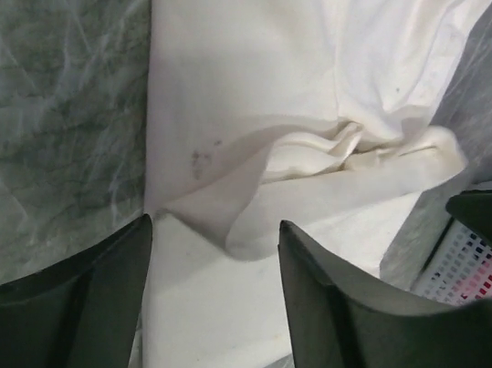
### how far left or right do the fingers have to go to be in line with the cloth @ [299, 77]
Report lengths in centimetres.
right 4.0

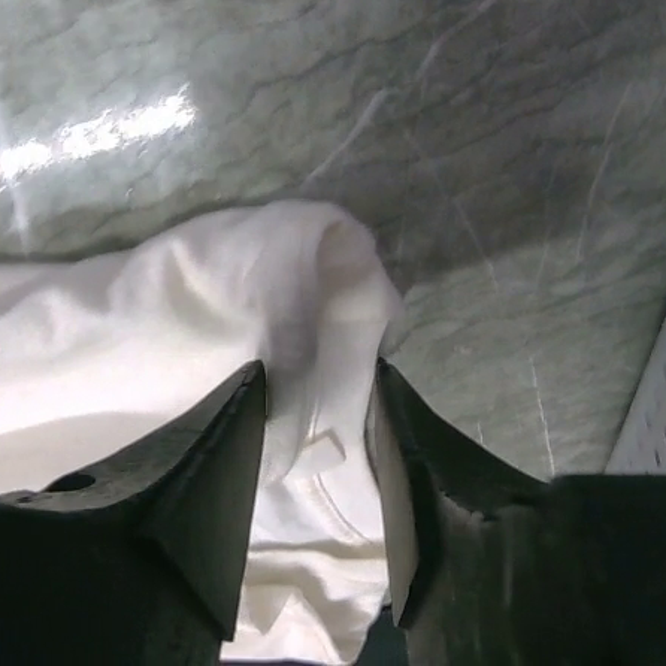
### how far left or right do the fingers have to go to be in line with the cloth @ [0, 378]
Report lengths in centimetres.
left 9.1

